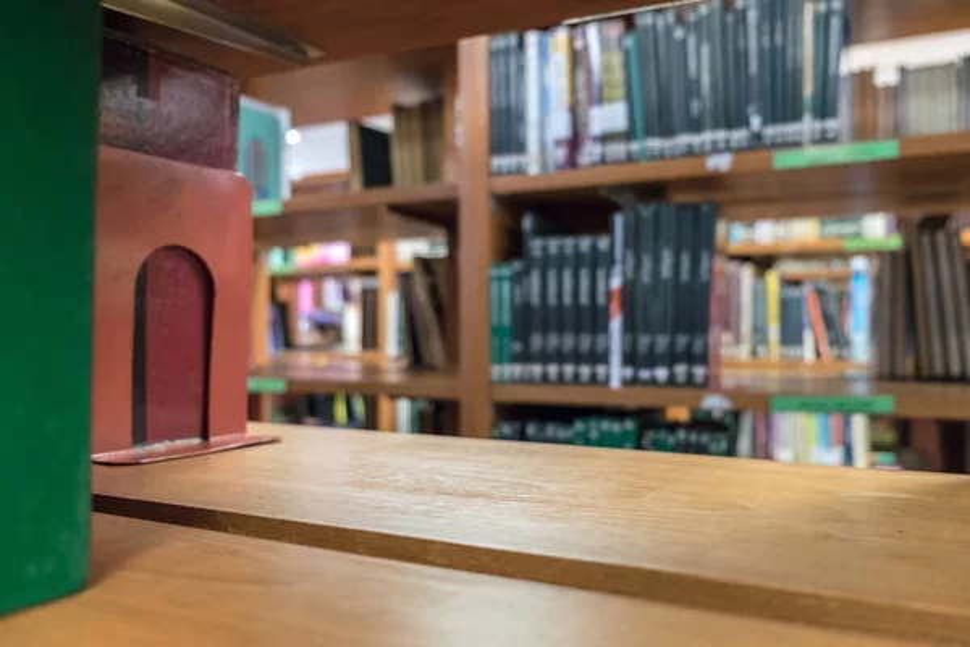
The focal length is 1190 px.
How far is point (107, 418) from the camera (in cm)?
111.8
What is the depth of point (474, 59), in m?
2.00
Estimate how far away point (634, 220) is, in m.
1.88
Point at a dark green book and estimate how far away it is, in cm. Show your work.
Position in the image: (645, 291)
Edges: (644, 382), (647, 204)
Apparent size = sqrt((647 - 644)^2 + (382 - 204)^2) = 178 px
True size ≈ 28.0 cm
Distance = focal length * true size / apparent size = 1190 * 28.0 / 178 = 187.2 cm
